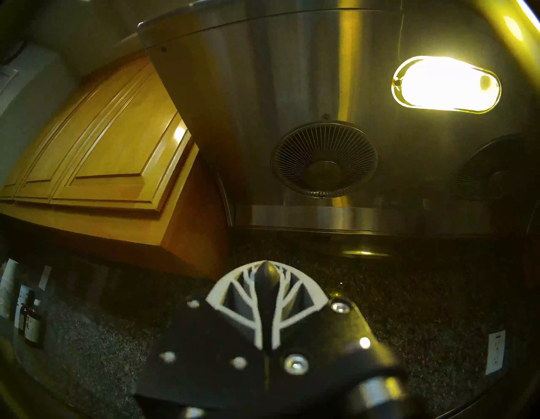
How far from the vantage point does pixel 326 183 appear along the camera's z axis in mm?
449

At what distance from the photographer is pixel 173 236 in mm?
367

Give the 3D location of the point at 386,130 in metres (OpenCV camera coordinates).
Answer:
(0.199, -0.128, 0.321)

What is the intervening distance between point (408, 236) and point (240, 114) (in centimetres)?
48.7

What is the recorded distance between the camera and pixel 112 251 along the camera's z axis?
483mm

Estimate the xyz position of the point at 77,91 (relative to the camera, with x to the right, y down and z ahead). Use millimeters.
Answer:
(-1197, -737, 1024)

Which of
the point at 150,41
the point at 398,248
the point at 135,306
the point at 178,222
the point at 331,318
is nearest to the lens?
the point at 331,318

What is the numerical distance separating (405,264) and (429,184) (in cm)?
21.8

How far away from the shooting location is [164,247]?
0.344 m

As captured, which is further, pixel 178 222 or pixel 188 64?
pixel 178 222

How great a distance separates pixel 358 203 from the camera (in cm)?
49.5

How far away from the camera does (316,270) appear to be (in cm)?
53.4

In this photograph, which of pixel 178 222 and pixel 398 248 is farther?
pixel 398 248

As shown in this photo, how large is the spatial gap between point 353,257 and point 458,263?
284mm

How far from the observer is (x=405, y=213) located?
1.572ft

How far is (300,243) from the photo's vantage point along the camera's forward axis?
0.576 metres

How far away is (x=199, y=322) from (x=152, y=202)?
13.60 inches

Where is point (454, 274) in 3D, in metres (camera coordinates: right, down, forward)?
(0.484, 0.173, 0.445)

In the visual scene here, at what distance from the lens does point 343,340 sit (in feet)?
0.195

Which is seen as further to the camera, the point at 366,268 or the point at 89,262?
the point at 89,262

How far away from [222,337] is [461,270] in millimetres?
659

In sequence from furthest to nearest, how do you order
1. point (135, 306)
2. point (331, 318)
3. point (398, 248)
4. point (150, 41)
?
point (135, 306), point (398, 248), point (150, 41), point (331, 318)

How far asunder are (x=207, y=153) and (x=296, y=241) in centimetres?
32.9
